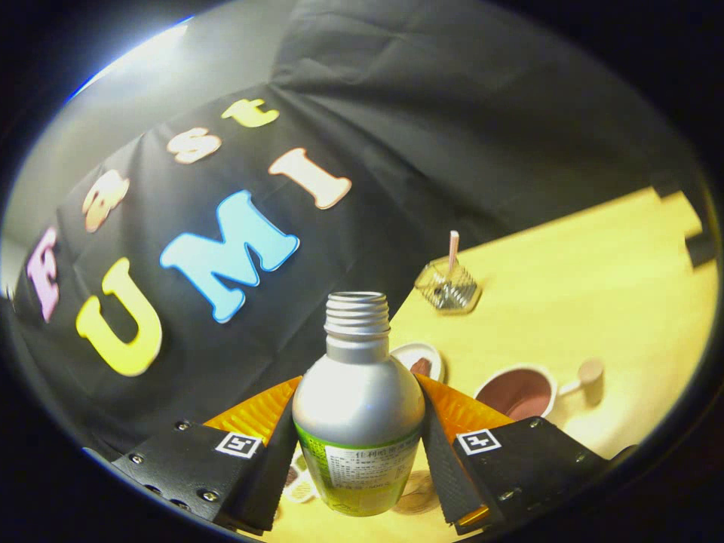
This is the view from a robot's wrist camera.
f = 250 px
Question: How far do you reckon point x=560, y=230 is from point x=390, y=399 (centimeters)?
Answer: 53 centimeters

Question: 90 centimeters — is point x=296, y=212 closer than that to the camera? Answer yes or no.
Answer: yes

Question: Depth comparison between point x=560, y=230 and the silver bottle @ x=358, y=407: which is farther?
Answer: Point x=560, y=230 sits farther back.

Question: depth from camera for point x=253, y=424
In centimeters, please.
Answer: That's 8 centimeters.

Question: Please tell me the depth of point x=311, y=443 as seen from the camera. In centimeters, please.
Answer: Roughly 8 centimeters from the viewpoint.

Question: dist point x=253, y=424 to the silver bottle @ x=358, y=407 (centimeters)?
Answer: Straight line: 5 centimeters.

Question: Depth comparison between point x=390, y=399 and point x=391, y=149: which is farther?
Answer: Point x=391, y=149 is further away.

